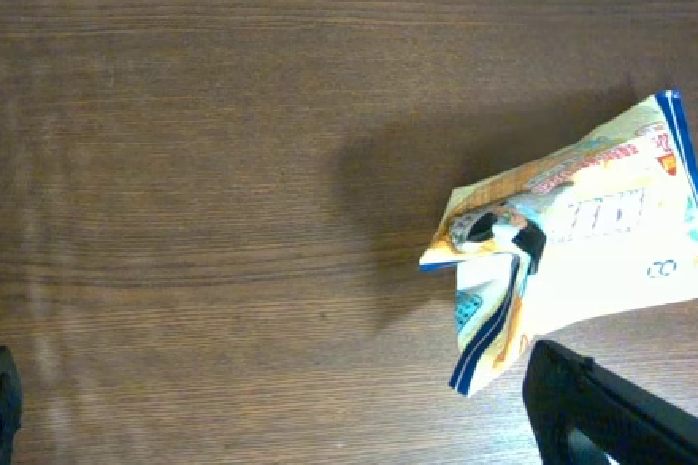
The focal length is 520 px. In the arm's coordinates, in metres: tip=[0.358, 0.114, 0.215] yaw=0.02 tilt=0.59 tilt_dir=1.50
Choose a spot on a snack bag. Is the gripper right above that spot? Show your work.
Snack bag: at (582, 238)
Spot straight below the gripper: (250, 293)
Offset right in the image ≈ 0.191 m
Offset up in the image ≈ 0.035 m
Image right, in the arm's axes = (cos(yaw), sin(yaw)) = (cos(0.02), sin(0.02)) = (1.000, 0.020)
Image up, in the arm's axes = (-sin(yaw), cos(yaw)) = (-0.020, 1.000)
Move = offset right × image right + offset up × image up = 0.191 × (1.000, 0.020) + 0.035 × (-0.020, 1.000) = (0.190, 0.039) m
Goal = tip + move = (0.358, 0.114) + (0.190, 0.039) = (0.548, 0.153) m
Length of the move = √(0.190² + 0.039²) = 0.194 m
Lined up (within 0.02 m)? 0.194 ≥ 0.02, so no
